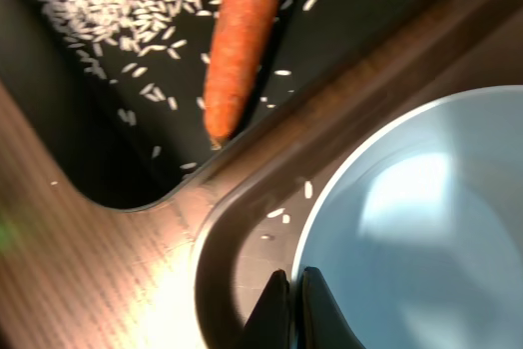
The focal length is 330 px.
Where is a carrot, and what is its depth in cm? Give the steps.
Position in the image: (246, 19)
Opposite edges: (209, 61), (255, 76)
Apparent span = sqrt((255 - 209)^2 + (76 - 61)^2) = 48 px
Real span ≈ 1.9 cm
Depth = focal length * real span / apparent span = 330 * 1.9 / 48 = 13.1 cm
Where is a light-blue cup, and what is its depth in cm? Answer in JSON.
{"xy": [456, 238], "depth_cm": 12.5}
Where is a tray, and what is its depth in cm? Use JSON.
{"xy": [246, 241], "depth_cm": 13.9}
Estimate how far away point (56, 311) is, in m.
0.152
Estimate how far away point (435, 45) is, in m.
0.130
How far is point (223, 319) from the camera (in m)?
0.135
